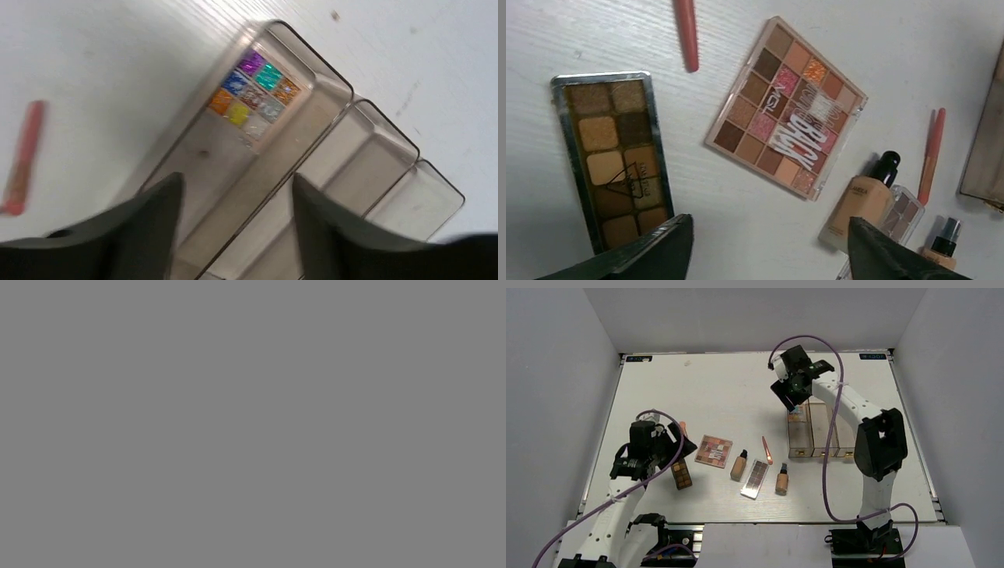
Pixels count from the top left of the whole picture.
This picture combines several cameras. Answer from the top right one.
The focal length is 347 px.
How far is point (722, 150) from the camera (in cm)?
24.1
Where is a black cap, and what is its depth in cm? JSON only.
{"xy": [887, 167], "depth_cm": 30.8}
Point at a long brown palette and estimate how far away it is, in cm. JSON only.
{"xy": [616, 159], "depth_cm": 20.7}
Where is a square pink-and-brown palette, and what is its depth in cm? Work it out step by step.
Location: (787, 107)
Edge pixels: (757, 172), (821, 55)
Size in the image = sqrt((821 - 757)^2 + (172 - 55)^2) = 133 px
Real size: about 10.3 cm
Distance = focal length * real size / size in the image = 347 * 10.3 / 133 = 26.9 cm
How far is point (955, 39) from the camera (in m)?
0.350
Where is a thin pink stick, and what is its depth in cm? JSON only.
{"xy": [932, 154], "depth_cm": 36.1}
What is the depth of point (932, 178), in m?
0.373
